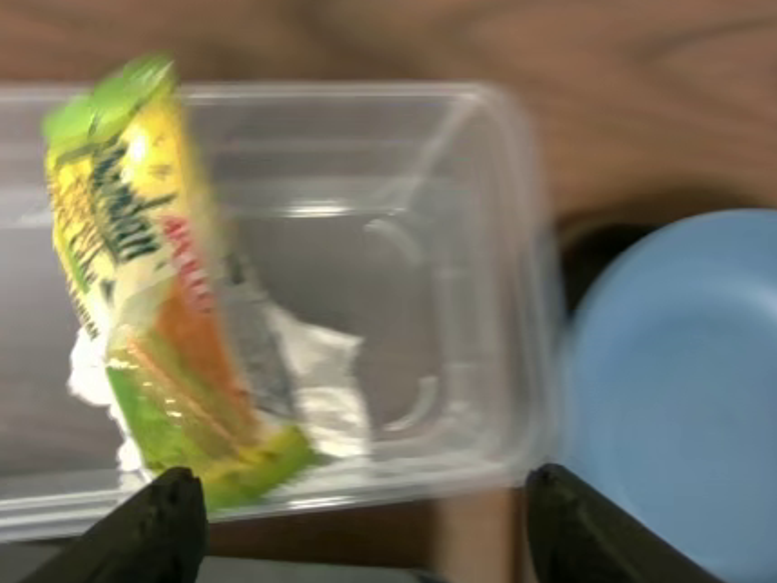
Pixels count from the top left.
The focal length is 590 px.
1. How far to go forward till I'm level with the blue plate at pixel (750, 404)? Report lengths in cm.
16.7
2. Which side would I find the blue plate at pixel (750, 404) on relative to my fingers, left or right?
right
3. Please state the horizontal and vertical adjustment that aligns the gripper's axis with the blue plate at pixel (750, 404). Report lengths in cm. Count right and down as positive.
19.7, 10.9
